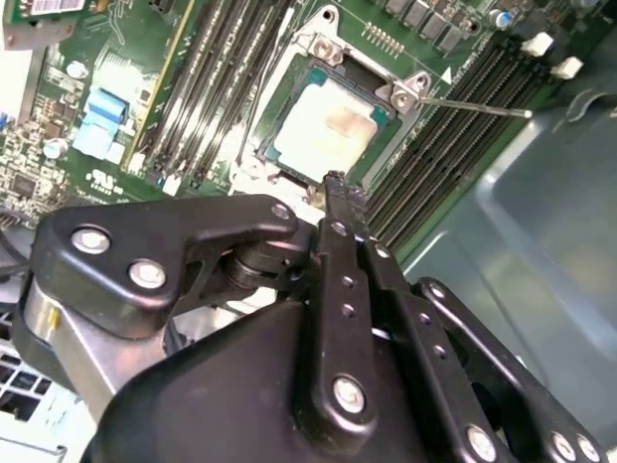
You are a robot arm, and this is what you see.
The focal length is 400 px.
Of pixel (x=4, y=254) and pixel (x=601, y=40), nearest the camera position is pixel (x=601, y=40).
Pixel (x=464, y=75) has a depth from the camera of 8 inches.
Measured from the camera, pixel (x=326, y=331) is 3 inches away.
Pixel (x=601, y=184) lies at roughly 6 inches from the camera.
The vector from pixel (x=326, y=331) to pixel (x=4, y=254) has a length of 10 inches.
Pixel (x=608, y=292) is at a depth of 6 inches.
